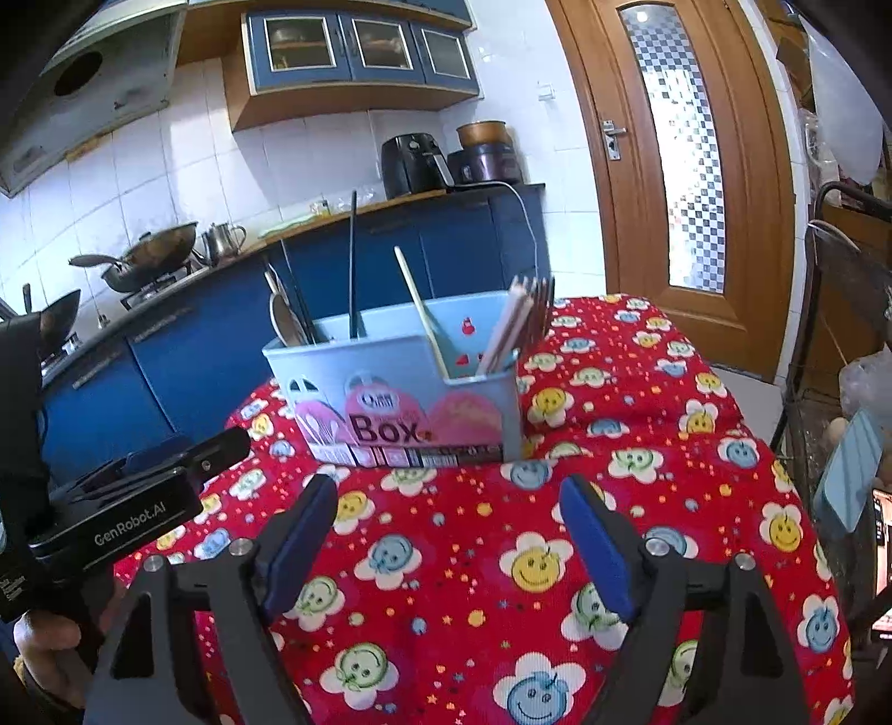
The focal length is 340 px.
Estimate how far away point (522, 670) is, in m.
0.112
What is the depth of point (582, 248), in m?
1.384
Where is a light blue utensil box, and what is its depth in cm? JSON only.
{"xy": [369, 401], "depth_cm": 23.2}
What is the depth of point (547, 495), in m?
0.202
